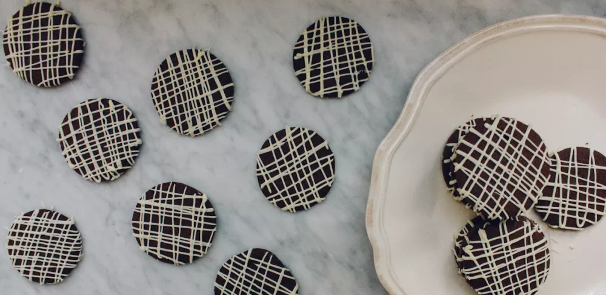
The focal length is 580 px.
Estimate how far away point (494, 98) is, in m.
0.360
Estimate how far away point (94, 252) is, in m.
0.402
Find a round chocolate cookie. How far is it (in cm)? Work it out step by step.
Pixel: (500, 167)
Edge pixels: (492, 218), (509, 118)
Span in the image = sqrt((509 - 492)**2 + (218 - 118)**2) = 101 px
True span ~ 6.1 cm
Depth = focal length * true span / span in the image = 580 * 6.1 / 101 = 35.0 cm
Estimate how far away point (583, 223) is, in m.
0.359
